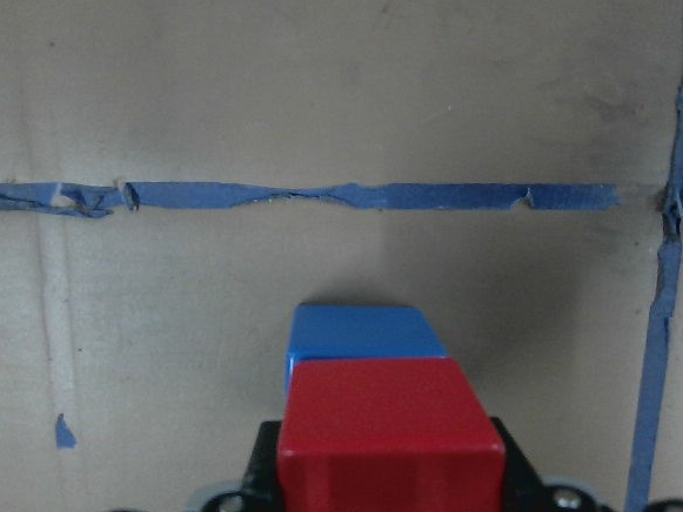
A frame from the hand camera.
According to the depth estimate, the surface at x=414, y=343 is 17.8 centimetres from the camera.
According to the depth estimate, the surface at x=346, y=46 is 19.4 centimetres from the camera.
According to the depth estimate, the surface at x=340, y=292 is 21.3 centimetres from the camera.
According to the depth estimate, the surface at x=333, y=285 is 21.2 centimetres from the camera.
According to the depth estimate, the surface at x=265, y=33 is 19.3 centimetres from the camera.
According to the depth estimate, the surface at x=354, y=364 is 16.1 centimetres from the camera.
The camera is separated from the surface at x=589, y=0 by 19.4 centimetres.
